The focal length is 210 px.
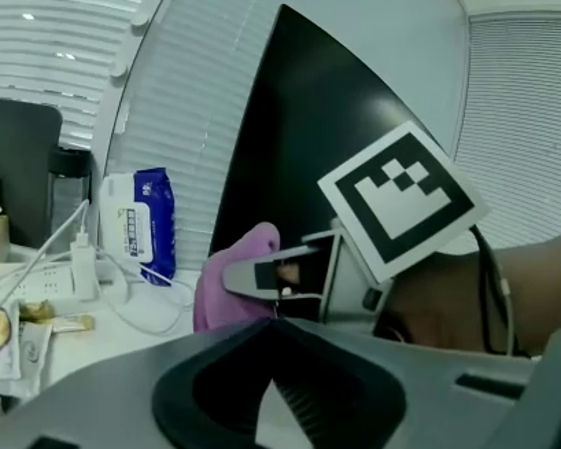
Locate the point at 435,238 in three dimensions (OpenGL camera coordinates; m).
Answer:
(0.067, -0.006, -0.079)

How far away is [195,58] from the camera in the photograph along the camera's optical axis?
11.79 inches

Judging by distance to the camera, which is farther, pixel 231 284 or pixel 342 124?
pixel 342 124

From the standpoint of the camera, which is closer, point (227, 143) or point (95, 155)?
point (95, 155)

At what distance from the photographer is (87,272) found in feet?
0.64

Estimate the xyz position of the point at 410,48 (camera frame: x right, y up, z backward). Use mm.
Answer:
(480, 637, -546)

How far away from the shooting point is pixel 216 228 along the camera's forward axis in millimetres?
251

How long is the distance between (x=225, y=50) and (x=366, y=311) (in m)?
0.46

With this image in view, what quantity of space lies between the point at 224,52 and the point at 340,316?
0.46m

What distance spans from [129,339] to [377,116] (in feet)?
1.68

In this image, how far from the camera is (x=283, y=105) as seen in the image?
0.24m

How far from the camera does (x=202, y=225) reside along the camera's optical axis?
41.7cm

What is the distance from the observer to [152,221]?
0.29m

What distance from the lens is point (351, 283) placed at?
9.9 cm

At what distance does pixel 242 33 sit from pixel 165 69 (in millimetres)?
169

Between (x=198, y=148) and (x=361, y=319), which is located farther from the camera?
(x=198, y=148)

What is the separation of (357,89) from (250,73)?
0.21 metres

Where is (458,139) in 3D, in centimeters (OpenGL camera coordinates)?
(96.4, 45.4, -87.5)

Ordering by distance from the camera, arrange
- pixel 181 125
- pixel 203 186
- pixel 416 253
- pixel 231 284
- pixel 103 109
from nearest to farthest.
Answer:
1. pixel 416 253
2. pixel 231 284
3. pixel 103 109
4. pixel 181 125
5. pixel 203 186

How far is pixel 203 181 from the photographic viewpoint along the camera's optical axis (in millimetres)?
391

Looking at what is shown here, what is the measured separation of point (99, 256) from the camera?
27.7 centimetres

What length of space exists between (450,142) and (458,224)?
1.22m

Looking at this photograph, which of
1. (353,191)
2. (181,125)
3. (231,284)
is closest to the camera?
(353,191)
